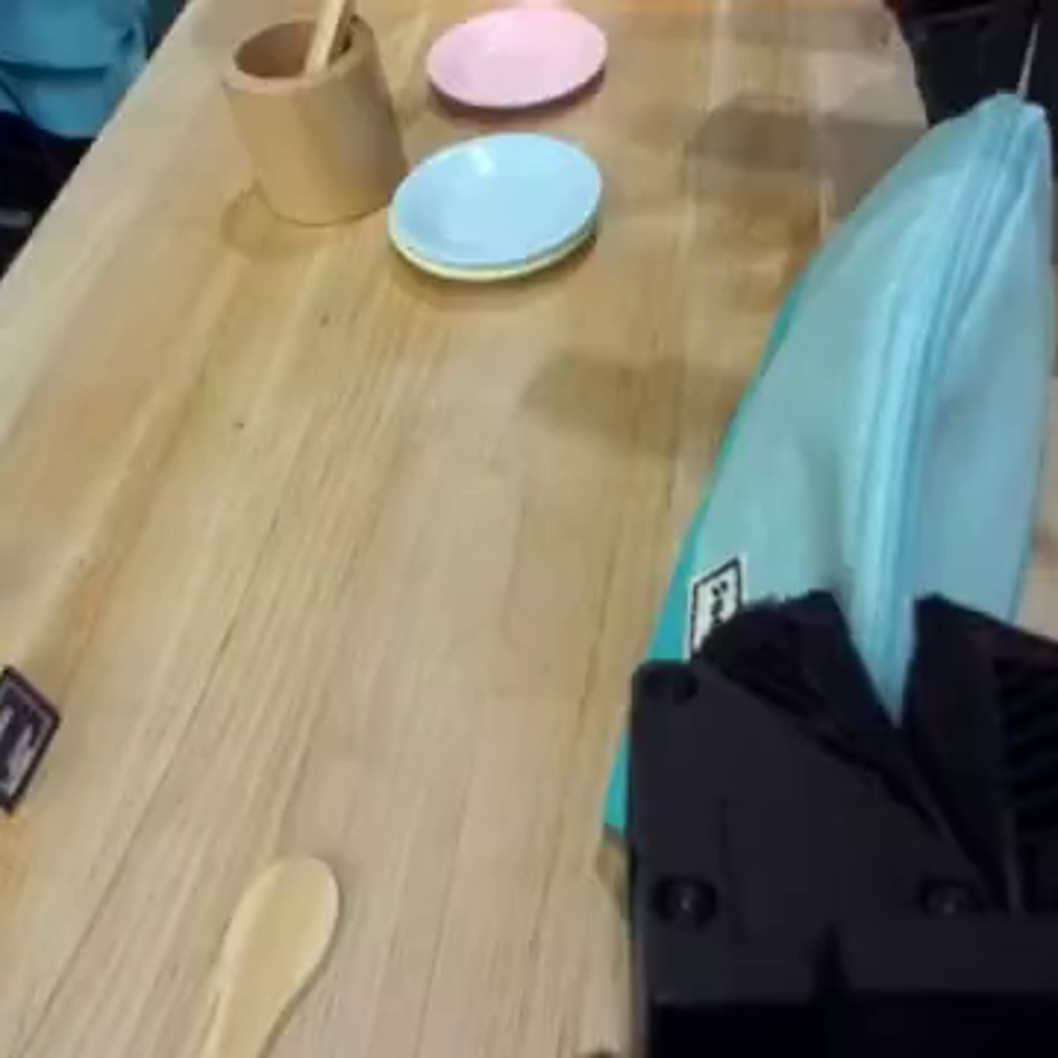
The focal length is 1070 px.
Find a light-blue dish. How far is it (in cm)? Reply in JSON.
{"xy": [498, 195], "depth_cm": 40.8}
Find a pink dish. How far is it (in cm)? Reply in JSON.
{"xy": [518, 57], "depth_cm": 47.5}
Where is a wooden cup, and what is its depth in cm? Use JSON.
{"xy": [315, 119], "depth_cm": 38.8}
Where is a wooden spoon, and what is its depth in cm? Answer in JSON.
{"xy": [283, 921], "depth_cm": 25.1}
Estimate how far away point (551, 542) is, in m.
0.32
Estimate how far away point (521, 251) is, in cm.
38.0
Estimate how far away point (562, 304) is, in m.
0.38
